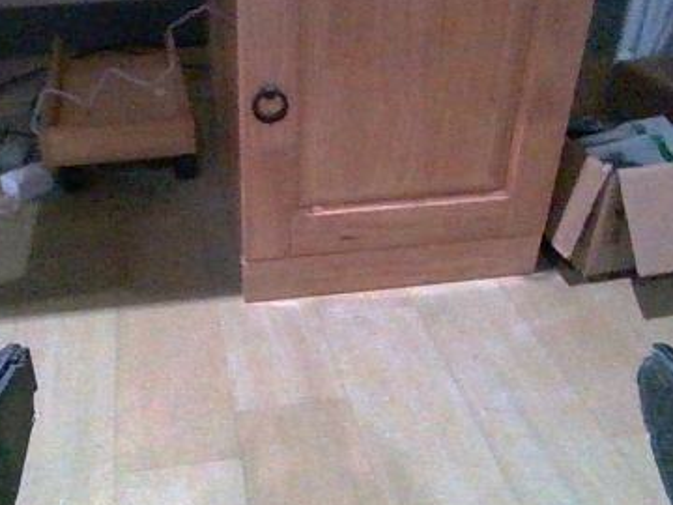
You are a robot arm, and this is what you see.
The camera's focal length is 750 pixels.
**Question:** What depth does the camera see point 70,434 at in m?
**Answer:** 0.798

**Question:** What depth does the camera see the cupboard door seen at 419,47 at in m?
**Answer:** 0.840

**Question:** What depth does the camera see point 415,339 at in m?
**Answer:** 0.954

**Question:** What depth does the camera see point 27,399 at in m?
**Answer:** 0.097

**Question:** What depth does the camera see point 150,504 at in m?
**Answer:** 0.731

